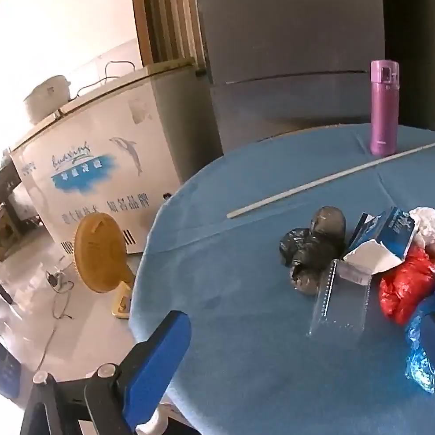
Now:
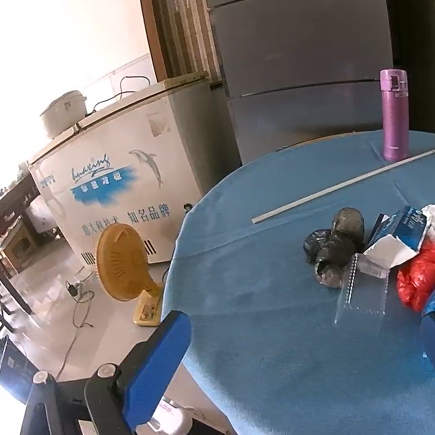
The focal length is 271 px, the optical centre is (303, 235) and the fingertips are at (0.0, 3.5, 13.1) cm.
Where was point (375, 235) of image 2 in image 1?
[357, 237]
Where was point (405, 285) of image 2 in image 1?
[388, 295]
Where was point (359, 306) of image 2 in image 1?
[336, 319]
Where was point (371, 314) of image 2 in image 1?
[349, 328]
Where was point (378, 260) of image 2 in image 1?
[359, 266]
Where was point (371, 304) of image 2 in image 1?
[350, 314]
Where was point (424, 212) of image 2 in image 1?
[412, 216]
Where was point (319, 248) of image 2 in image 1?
[296, 250]
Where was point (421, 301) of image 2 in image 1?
[405, 315]
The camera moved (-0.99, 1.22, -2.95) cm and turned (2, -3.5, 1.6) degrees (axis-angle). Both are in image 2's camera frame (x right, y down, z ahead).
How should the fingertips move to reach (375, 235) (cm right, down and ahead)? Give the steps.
Match in image 1: (357, 237)
Lens distortion: small
Without the rotation = (357, 237) rotated by (-2, 3.5, -1.6) degrees = (375, 245)
Shift in y = 245 - 235 = 10 px
Pixels from centre = 245 - 235 = 10 px
Depth = (focal length * move down - pixels from centre * move ahead) / shift = (271 * 1.22 - 10 * (-2.95)) / 10 = (330.62 - (-29.5)) / 10 = 360.12 / 10 = 36.0 cm
Right of the camera ~ 9.8 cm
Down from the camera ~ 0.0 cm
From the fingertips = (right, down, depth) - fingertips = (9.8, 0.0, 36.0) - (0.0, 3.5, 13.1) = (9.8, -3.5, 22.9) cm
Would the fingertips close on that exact spot? no
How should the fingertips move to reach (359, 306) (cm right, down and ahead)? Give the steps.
Match in image 1: (336, 319)
Lens distortion: small
Without the rotation = (336, 319) rotated by (-2, 3.5, -1.6) degrees = (356, 329)
Shift in y = 329 - 306 = 23 px
Pixels from centre = 329 - 235 = 94 px
Depth = (focal length * move down - pixels from centre * move ahead) / shift = (271 * 1.22 - 94 * (-2.95)) / 23 = (330.62 - (-277.3)) / 23 = 607.92 / 23 = 26.4 cm
Right of the camera ~ 5.7 cm
Down from the camera ~ 7.3 cm
From the fingertips = (right, down, depth) - fingertips = (5.7, 7.3, 26.4) - (0.0, 3.5, 13.1) = (5.7, 3.8, 13.3) cm
Would the fingertips close on that exact spot? no
